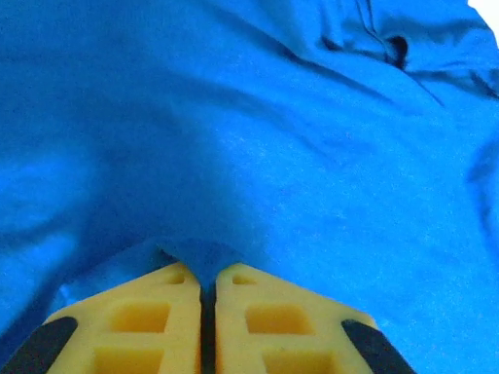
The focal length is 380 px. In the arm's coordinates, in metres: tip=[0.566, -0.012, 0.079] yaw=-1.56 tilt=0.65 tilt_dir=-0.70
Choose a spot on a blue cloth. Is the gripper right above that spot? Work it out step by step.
Blue cloth: pixel (268, 89)
Where the gripper would land: (141, 229)
Offset right in the picture: about 0.058 m
Offset up in the picture: about 0.057 m
Picture right, in the arm's axes = (cos(yaw), sin(yaw)) = (cos(-1.56), sin(-1.56)) = (0.011, -1.000)
Picture up, in the arm's axes = (-sin(yaw), cos(yaw)) = (1.000, 0.011)
Move = offset right * picture right + offset up * picture up = 0.058 * (0.011, -1.000) + 0.057 * (1.000, 0.011) = (0.058, -0.057) m
New position = tip + move = (0.566, -0.012) + (0.058, -0.057) = (0.624, -0.069) m
Length of the move = sqrt(0.058^2 + (-0.057)^2) = 0.081 m
Lined up (within 0.02 m)? 0.081 >= 0.02, so no
